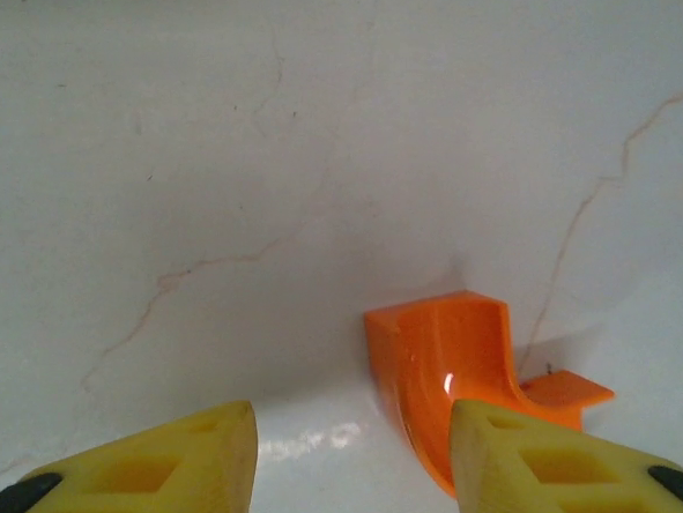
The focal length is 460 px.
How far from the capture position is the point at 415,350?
0.365ft

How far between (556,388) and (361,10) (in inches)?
4.58

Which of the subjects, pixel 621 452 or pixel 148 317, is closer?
pixel 621 452

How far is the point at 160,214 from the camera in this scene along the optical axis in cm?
10.4

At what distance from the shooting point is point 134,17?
98mm

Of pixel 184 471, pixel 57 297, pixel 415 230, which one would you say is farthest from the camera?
pixel 415 230

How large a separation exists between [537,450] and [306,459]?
0.068 m

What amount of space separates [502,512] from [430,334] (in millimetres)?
52

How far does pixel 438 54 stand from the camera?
11.9 cm

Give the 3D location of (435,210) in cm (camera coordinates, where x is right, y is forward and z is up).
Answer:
(2.5, 12.3, 1.2)

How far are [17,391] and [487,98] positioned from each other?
0.444 ft

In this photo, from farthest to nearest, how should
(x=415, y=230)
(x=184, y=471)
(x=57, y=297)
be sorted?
(x=415, y=230) > (x=57, y=297) > (x=184, y=471)

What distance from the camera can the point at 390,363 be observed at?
109 millimetres

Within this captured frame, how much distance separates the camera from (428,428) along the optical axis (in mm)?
112

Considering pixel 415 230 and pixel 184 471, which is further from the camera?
pixel 415 230

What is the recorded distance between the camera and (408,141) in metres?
0.119

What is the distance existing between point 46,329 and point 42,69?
0.055 meters

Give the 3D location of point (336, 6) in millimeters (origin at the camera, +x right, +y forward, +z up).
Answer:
(-1, 110, 61)

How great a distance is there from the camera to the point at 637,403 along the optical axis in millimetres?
152

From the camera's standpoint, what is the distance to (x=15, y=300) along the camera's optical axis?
97 mm

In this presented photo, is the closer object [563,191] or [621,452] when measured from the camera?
[621,452]

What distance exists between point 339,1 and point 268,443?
11.2 centimetres

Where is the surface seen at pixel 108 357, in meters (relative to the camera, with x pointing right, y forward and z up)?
(-0.053, 0.103, -0.023)
